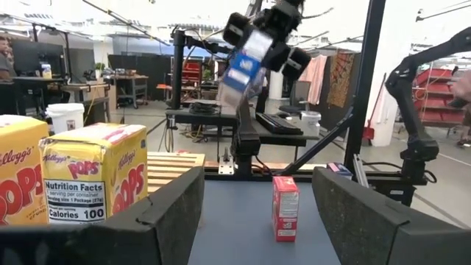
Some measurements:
I need the yellow cereal box at (23, 129) at the red box at (283, 213). Do I move it left or right in the picture?
(a) left (b) right
b

To put the yellow cereal box at (23, 129) at the red box at (283, 213), which way in the frame must it move? Select up or down.
(a) down (b) up
a

Would the gripper fingertips undershoot the yellow cereal box at (23, 129) given a forward move of 2.9cm?
(a) Yes (b) No
a

